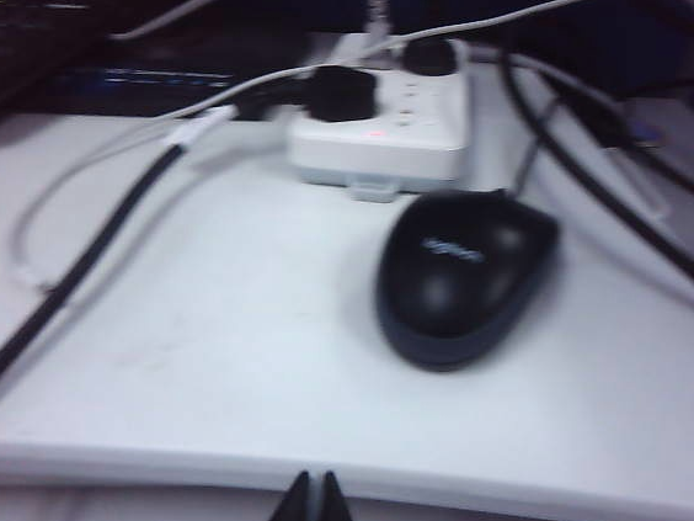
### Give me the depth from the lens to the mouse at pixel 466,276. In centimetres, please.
about 19.6 centimetres

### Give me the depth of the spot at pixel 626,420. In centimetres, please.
about 18.6 centimetres

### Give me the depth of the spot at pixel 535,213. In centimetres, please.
about 22.9 centimetres

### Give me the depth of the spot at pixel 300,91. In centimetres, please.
about 29.6 centimetres

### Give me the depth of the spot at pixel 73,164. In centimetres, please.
about 30.8 centimetres

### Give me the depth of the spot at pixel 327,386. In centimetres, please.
about 19.3 centimetres

